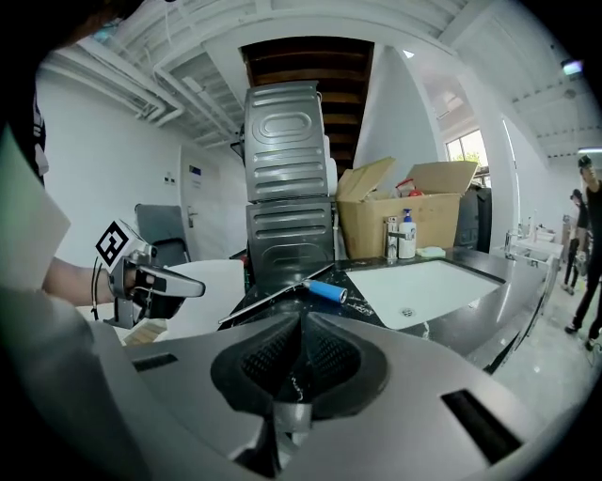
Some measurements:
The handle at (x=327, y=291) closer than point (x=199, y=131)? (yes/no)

yes

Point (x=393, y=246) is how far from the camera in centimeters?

54

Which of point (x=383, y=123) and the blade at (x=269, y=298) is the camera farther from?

point (x=383, y=123)

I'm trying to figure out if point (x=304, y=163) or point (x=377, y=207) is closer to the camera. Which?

point (x=377, y=207)

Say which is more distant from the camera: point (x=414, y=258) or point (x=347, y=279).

point (x=414, y=258)

